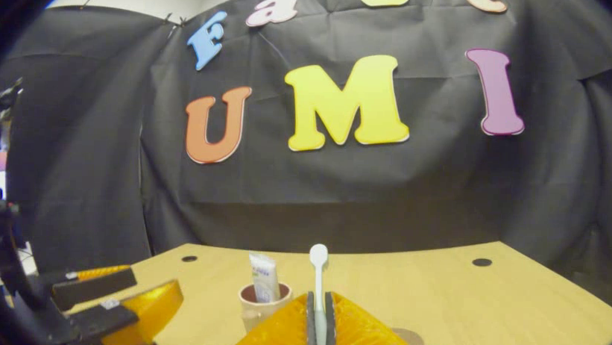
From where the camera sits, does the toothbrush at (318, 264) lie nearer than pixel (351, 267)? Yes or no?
Yes

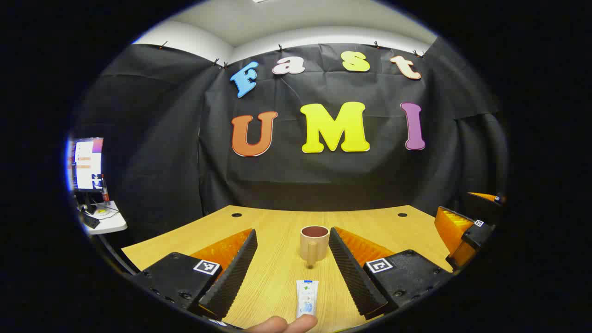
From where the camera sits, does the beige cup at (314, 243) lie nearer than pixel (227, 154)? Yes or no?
Yes

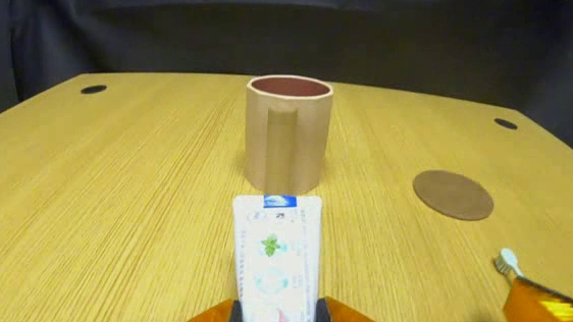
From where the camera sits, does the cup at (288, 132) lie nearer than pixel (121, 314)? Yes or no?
No

